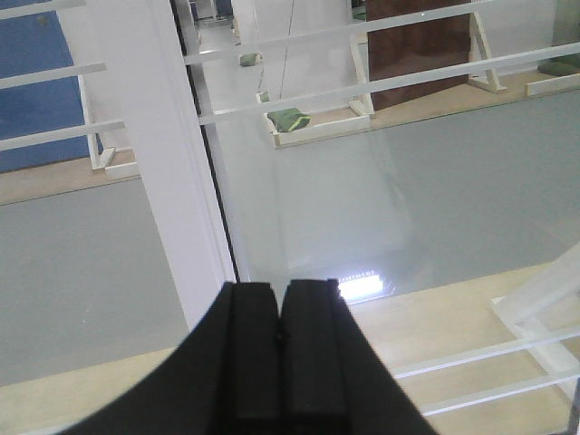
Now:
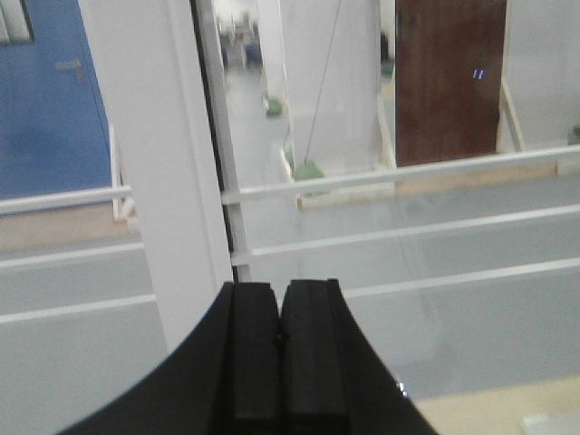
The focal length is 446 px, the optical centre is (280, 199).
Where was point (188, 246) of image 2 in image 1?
[141, 41]
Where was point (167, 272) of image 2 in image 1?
[123, 70]
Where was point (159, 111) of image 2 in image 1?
out of view
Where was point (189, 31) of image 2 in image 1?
out of view
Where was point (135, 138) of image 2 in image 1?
out of view
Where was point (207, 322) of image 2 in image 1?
on the gripper
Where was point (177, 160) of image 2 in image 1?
out of view
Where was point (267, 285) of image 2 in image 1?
on the gripper
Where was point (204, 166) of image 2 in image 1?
out of view
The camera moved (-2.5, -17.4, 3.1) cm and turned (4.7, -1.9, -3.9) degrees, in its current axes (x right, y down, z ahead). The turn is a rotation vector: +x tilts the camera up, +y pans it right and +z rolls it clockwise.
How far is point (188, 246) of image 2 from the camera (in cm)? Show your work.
Same point in image 1: (141, 41)
Lens distortion: small
With the camera's turn undone = (141, 41) rotated by (-4.7, 1.9, 3.9) degrees = (170, 74)
Parallax in y = 74 - 246 = -172 px
Pixels from centre = 74 - 199 = -125 px
Depth = (focal length * move down - pixels from centre * move ahead) / parallax = (446 * (-17.4) - (-125) * 3.1) / (-172) = (-7760.4 - (-387.5)) / (-172) = -7372.9 / (-172) = 42.9 cm
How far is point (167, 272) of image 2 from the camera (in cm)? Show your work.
Same point in image 1: (123, 70)
Lens distortion: small
With the camera's turn undone = (123, 70) rotated by (-4.7, 1.9, 3.9) degrees = (150, 100)
Parallax in y = 100 - 272 = -172 px
Pixels from centre = 100 - 199 = -99 px
Depth = (focal length * move down - pixels from centre * move ahead) / parallax = (446 * (-17.4) - (-99) * 3.1) / (-172) = (-7760.4 - (-306.9)) / (-172) = -7453.5 / (-172) = 43.3 cm
